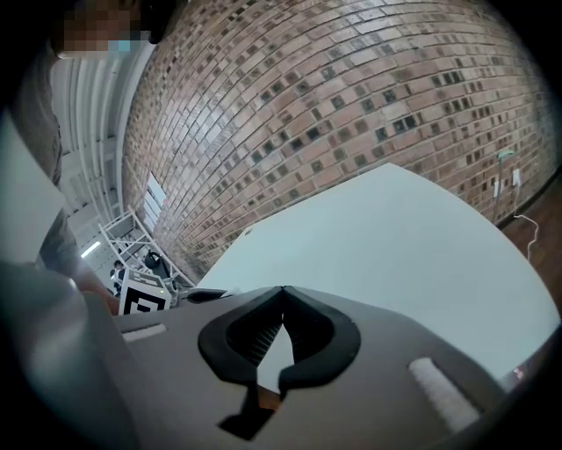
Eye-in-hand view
Prompt: At which pixel can you see the table, and how far away, in inches?
Response: (394, 247), 6.6 in

Prompt: Would you say the spot at (306, 191) sits under 10 in away from the camera?
Response: No

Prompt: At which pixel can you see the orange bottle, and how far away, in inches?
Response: Not in view

